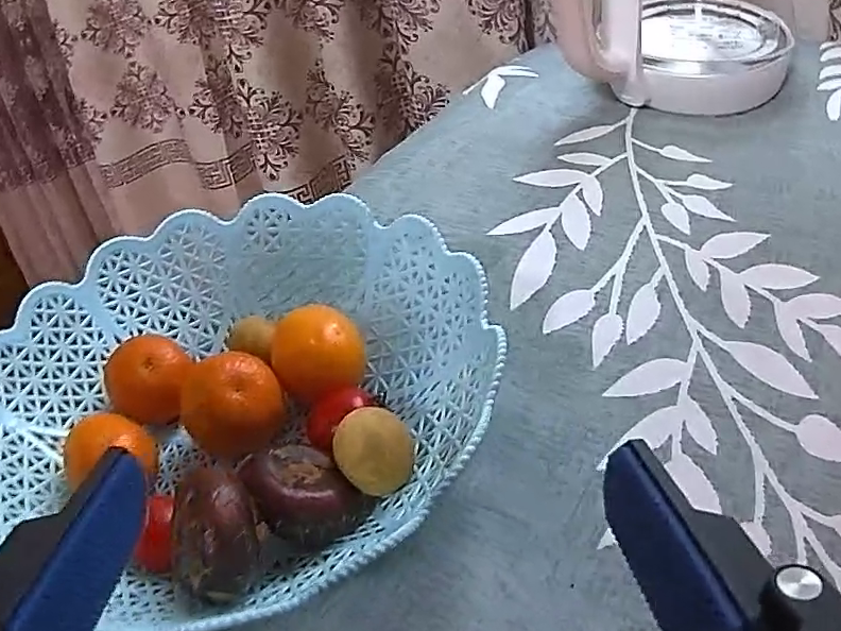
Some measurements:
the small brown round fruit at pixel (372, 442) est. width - 29 millimeters
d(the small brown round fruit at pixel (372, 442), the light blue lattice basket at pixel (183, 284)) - 149 millimeters
